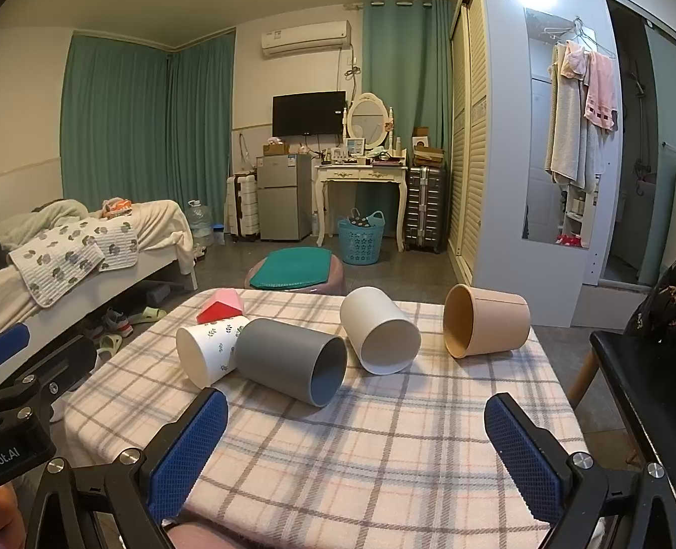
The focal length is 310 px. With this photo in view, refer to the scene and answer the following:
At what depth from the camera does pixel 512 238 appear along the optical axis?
1231 millimetres

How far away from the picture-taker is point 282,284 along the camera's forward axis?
68.5cm

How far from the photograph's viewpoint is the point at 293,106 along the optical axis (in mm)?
2672

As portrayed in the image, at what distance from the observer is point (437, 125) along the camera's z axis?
245.0 centimetres

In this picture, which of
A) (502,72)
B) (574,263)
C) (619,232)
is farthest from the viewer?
(619,232)

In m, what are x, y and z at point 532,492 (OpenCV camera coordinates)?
(0.054, 0.059, 0.057)

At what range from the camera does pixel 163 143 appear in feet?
10.14

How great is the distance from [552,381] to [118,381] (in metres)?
0.53

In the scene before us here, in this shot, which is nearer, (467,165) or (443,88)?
(467,165)

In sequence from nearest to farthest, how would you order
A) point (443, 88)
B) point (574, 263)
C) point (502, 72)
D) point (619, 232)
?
point (502, 72)
point (574, 263)
point (619, 232)
point (443, 88)

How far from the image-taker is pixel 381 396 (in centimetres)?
29.1

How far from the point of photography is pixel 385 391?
0.30m

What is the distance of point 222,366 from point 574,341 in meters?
1.59

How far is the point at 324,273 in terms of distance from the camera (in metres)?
0.75

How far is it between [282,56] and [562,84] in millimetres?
2649

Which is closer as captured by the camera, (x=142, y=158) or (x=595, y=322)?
(x=595, y=322)

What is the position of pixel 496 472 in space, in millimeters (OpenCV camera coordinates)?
(127, 157, 187)

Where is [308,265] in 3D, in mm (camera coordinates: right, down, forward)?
(-77, -24, 800)

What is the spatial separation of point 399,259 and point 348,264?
0.41m

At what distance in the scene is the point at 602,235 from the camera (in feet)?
3.63

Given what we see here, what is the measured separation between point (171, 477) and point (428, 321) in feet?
1.34

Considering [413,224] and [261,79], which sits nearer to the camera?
[413,224]

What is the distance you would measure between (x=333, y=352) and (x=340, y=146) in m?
2.75
